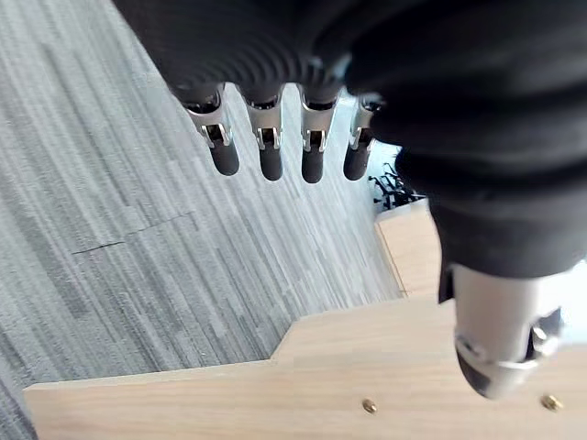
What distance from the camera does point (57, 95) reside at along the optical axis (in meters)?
0.648

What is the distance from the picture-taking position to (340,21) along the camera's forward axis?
46 millimetres

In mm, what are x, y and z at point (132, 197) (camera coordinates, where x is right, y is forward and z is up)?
(-449, 738, 81)

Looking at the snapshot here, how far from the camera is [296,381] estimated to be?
0.183 metres

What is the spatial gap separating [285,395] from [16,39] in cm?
92.1

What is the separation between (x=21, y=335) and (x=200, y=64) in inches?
26.06

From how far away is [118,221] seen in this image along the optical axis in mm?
687

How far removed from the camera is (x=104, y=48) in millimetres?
797

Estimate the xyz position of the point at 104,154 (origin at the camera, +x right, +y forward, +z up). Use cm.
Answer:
(-50.1, 70.6, 18.7)

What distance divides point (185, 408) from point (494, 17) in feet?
0.928

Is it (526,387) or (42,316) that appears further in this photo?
(42,316)

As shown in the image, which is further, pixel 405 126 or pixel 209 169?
pixel 209 169

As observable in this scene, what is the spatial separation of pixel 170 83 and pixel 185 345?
2.643ft

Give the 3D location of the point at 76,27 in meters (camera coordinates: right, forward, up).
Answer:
(-0.607, 0.740, 0.540)

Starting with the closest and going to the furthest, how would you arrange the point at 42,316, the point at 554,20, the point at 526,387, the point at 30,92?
the point at 554,20, the point at 526,387, the point at 42,316, the point at 30,92

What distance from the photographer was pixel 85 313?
574 millimetres

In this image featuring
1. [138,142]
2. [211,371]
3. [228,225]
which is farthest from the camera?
[228,225]

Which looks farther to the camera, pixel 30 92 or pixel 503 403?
pixel 30 92

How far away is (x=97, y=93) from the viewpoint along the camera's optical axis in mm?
741

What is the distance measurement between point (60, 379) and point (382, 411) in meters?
0.629

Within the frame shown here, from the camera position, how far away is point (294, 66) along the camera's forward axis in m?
0.060

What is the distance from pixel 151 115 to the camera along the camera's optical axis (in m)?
0.877

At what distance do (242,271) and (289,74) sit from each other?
101.7 centimetres
